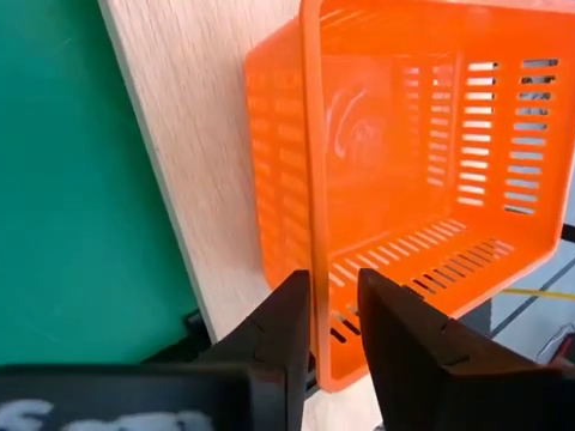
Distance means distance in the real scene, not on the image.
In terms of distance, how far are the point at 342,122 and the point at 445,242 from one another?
0.259ft

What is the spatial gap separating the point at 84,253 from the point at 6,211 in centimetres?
3.1

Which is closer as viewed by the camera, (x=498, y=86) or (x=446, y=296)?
(x=446, y=296)

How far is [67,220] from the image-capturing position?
5.96 inches

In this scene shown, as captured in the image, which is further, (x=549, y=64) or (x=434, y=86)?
(x=434, y=86)

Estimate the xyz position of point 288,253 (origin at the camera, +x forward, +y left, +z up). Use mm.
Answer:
(128, 0, -12)

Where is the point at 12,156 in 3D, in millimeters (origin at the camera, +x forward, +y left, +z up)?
(137, 96, 21)

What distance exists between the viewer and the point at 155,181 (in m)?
0.167

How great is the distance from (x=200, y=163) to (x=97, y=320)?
89 millimetres

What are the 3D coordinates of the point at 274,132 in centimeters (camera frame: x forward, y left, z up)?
(11.9, 0.4, 2.5)

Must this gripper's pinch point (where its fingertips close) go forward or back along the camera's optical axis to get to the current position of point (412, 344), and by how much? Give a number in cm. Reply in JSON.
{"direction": "back", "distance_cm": 4.1}

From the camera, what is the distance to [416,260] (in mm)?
180

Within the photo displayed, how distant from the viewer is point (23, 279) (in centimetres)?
14.7

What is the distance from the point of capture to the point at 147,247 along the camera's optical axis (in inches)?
6.77

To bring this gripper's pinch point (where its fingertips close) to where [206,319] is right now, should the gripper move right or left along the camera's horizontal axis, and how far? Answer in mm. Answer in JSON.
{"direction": "left", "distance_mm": 44}

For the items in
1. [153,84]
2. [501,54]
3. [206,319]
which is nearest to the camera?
[153,84]

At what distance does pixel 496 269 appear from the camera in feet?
0.553

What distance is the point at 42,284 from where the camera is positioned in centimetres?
15.2

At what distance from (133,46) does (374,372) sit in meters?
0.108

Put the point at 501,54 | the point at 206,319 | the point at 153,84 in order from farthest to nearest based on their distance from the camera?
the point at 501,54
the point at 206,319
the point at 153,84

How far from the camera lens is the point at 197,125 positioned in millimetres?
127

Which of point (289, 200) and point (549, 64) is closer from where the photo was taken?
point (289, 200)

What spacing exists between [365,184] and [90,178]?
0.121m

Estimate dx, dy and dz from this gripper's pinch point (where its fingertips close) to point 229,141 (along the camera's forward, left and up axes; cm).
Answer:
(2.8, 3.3, 4.5)

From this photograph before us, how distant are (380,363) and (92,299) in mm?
129

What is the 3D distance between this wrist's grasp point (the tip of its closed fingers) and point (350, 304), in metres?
0.052

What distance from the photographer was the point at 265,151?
0.426 feet
